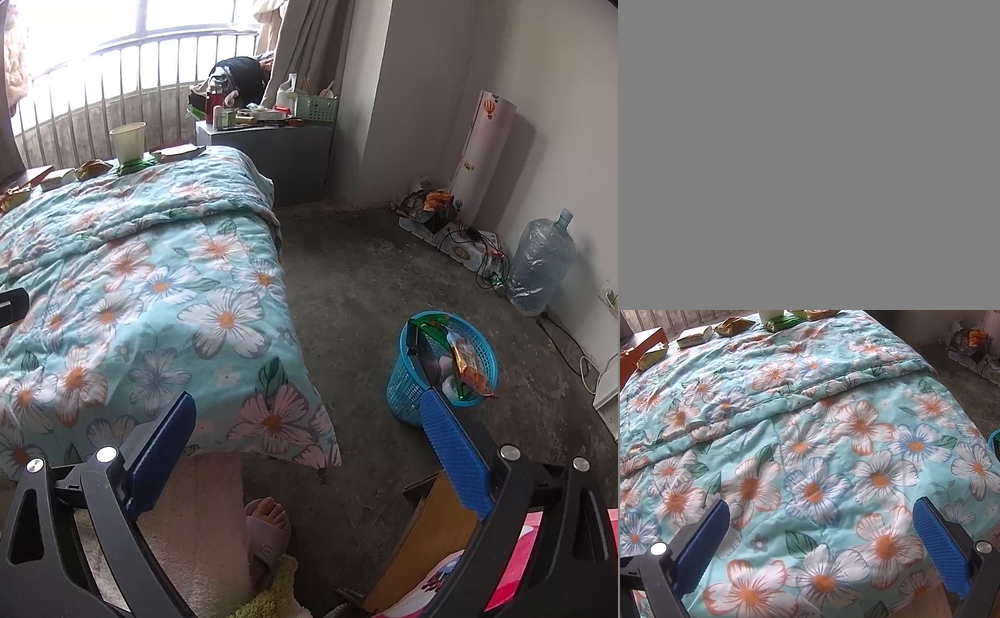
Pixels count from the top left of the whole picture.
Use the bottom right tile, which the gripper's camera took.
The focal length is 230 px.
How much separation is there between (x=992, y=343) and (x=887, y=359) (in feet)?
4.329

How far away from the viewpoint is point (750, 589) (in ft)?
0.545

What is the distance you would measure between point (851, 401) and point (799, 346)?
153mm

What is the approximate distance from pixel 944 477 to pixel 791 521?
0.152m

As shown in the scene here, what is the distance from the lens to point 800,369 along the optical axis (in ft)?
1.004

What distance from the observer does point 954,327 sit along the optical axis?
3.617 feet

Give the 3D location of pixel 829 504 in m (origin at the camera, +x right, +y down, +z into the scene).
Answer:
(0.018, 0.037, 0.209)

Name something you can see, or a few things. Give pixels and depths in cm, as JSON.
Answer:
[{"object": "floral bed", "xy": [806, 439], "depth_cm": 25.3}]

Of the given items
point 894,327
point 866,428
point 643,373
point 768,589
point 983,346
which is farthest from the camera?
point 894,327

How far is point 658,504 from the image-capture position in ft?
0.721

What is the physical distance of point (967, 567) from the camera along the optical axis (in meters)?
0.061

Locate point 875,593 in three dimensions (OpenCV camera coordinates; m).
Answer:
(0.054, 0.113, 0.169)

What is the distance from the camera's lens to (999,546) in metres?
0.202

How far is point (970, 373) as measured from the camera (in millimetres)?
1033

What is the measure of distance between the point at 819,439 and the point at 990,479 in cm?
19.8

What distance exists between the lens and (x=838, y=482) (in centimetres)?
22.1

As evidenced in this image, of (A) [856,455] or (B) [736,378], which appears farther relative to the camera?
(B) [736,378]

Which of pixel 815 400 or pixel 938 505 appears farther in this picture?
pixel 815 400
